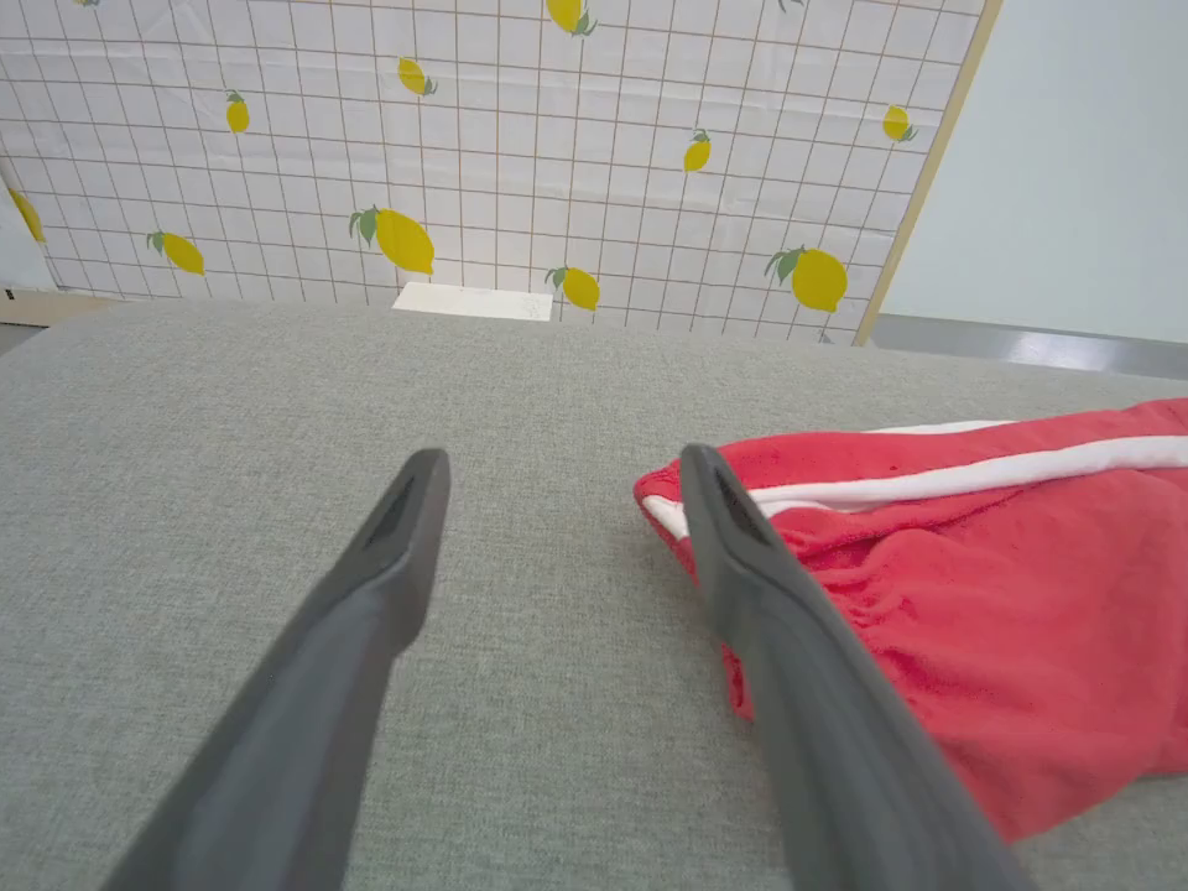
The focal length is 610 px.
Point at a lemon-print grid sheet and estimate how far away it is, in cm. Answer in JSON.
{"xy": [494, 149], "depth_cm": 78.0}
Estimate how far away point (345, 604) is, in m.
0.079
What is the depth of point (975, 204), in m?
0.934
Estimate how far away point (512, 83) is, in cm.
73.2
